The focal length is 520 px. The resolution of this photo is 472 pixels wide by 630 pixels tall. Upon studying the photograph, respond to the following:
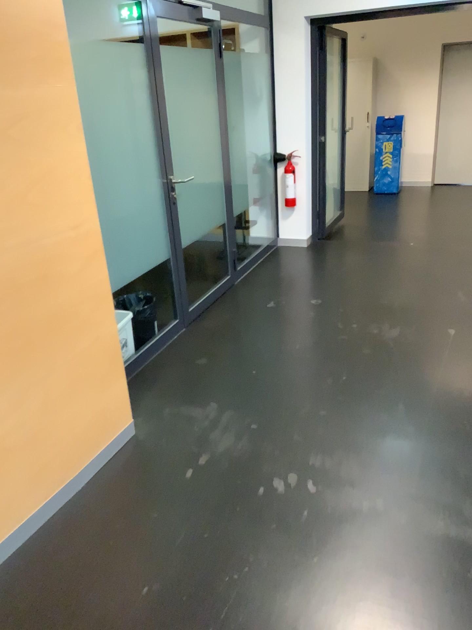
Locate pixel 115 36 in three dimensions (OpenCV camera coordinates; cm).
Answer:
(-61, -139, 269)

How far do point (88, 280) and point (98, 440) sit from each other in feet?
2.34

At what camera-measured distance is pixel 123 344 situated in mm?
3146

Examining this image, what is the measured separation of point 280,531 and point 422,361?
1.51m

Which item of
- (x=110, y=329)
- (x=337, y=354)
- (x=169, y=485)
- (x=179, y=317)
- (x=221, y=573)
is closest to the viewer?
(x=221, y=573)

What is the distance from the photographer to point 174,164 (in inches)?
132

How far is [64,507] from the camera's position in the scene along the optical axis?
207 cm

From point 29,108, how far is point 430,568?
2008 mm

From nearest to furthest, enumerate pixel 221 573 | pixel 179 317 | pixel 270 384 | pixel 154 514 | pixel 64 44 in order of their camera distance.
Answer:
pixel 221 573 → pixel 64 44 → pixel 154 514 → pixel 270 384 → pixel 179 317

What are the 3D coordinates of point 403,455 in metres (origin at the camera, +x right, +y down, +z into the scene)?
(0.72, 0.63, 2.25)

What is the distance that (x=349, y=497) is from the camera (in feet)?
6.72

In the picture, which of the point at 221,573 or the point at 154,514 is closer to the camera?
the point at 221,573

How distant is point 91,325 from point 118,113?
128cm

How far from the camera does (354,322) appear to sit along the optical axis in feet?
11.7

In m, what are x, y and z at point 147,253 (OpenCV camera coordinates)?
(-0.53, -0.33, 3.18)

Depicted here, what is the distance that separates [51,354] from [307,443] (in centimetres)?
118

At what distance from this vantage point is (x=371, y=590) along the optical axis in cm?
164

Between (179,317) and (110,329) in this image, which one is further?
(179,317)

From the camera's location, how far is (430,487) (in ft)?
6.78

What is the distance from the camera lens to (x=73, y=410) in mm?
2111

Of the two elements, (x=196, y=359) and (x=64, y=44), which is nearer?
(x=64, y=44)

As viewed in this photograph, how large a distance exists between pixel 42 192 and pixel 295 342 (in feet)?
6.35

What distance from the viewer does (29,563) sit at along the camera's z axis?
180cm
